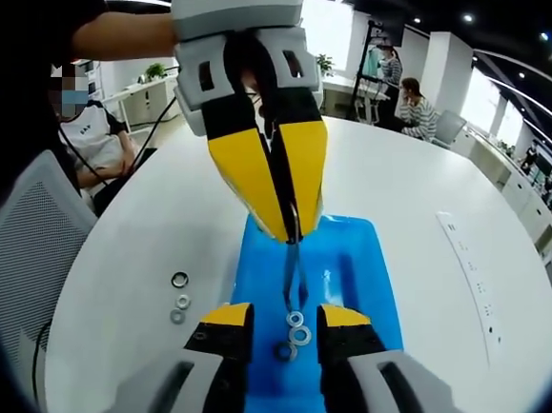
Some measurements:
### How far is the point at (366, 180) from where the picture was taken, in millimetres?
Roughly 340 mm.

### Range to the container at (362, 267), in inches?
Approximately 7.0 in.

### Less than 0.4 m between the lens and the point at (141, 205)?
Yes

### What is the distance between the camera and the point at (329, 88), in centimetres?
Estimated at 172.6 cm.

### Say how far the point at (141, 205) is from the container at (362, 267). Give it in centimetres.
Best guess: 31.0 cm.

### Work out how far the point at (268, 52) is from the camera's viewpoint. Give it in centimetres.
The depth is 8.9 cm.

